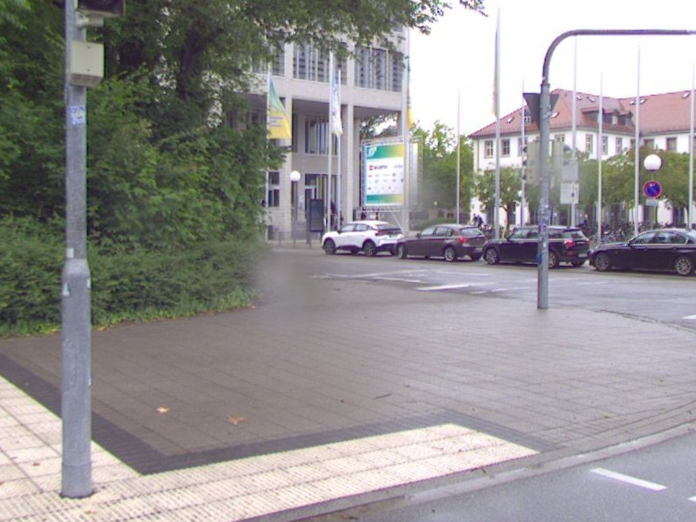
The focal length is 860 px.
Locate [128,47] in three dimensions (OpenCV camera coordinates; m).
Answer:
(-5.18, -4.81, 19.62)

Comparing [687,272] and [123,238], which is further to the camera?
[687,272]

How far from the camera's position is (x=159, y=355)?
8.97 meters

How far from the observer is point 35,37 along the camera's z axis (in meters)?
18.2

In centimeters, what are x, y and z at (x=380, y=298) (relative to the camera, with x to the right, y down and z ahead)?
(62, 70, 1727)

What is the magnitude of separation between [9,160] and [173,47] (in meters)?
10.1

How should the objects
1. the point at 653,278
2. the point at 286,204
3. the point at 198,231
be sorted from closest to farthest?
the point at 198,231 → the point at 653,278 → the point at 286,204

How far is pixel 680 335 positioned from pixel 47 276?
872cm

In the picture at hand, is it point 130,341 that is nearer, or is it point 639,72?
point 130,341

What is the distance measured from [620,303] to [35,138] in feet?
38.5

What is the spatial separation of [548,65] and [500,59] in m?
19.5

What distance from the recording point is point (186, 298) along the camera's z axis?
41.1ft

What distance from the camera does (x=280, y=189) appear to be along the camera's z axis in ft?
181

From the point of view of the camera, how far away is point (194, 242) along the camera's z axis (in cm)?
1439

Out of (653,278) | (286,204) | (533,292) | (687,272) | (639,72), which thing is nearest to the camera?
(533,292)

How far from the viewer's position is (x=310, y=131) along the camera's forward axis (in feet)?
230

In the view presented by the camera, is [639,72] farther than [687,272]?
Yes

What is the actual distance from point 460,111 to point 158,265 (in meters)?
48.5

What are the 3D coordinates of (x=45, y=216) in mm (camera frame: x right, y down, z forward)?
(-4497, -630, 12410)

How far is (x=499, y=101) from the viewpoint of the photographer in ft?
116

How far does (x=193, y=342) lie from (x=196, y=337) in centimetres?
26

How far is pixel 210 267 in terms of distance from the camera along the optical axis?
13.0 meters

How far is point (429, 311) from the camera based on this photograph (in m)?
14.4
